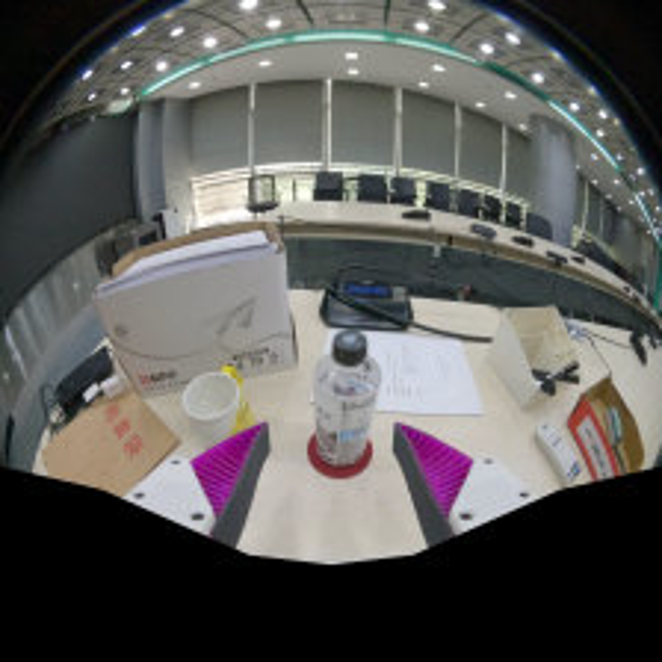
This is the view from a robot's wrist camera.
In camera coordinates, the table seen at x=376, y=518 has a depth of 24.5 cm.
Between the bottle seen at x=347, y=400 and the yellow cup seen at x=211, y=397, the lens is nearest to the bottle.
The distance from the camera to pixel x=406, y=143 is 377.6 cm.
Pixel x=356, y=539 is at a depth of 22.3 cm.
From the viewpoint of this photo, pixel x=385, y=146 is 381.9 cm away.
